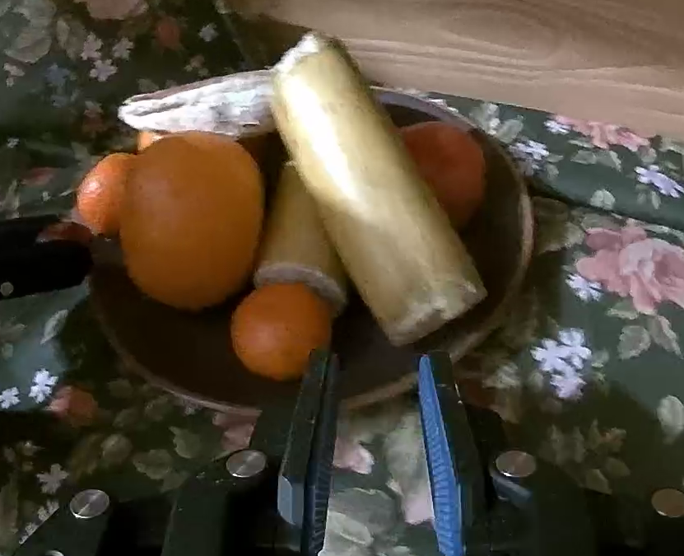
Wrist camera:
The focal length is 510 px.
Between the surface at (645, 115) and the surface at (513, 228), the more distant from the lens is the surface at (645, 115).
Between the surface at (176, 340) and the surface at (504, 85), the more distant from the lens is the surface at (504, 85).
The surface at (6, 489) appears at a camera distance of 16 cm.
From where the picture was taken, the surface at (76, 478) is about 16 cm away.
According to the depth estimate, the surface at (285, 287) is 17 cm from the camera.
